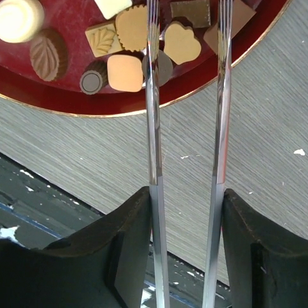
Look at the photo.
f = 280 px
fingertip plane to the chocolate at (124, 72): 3.9 in
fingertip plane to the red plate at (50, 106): 3.3 in
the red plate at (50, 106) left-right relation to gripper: left
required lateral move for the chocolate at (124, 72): left
